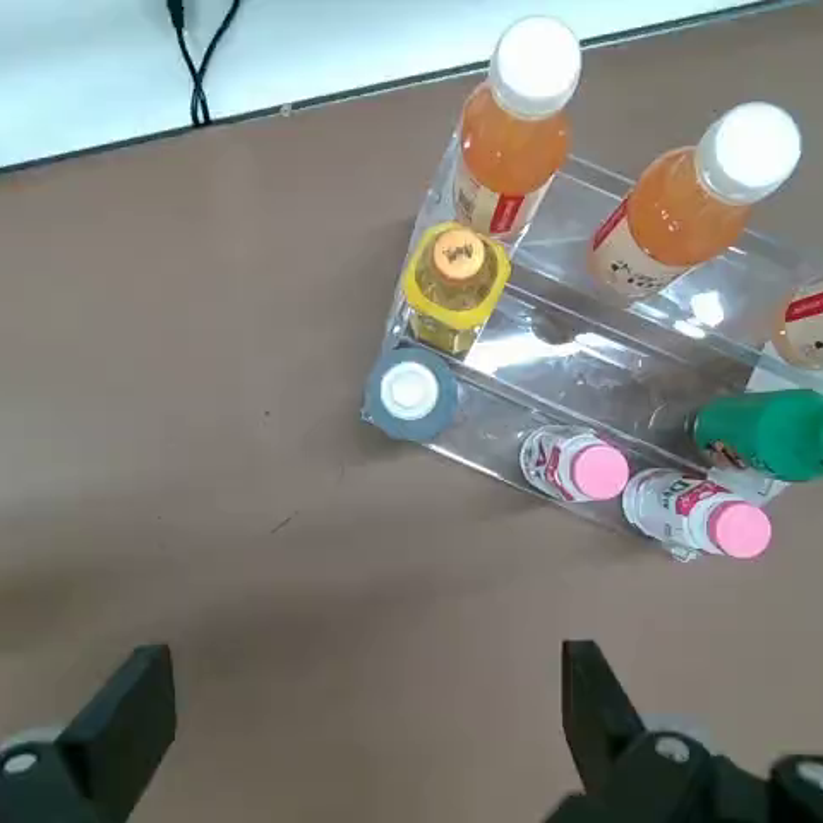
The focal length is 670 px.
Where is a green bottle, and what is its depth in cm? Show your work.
Position in the image: (794, 436)
Opposite edges: (810, 390), (810, 479)
Size in the image = 479 - 390 = 89 px
True size ~ 6.0 cm
Distance = focal length * true size / size in the image = 670 * 6.0 / 89 = 45.2 cm
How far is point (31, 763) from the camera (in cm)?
9.6
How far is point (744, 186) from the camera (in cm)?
29.0
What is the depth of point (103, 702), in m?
0.115
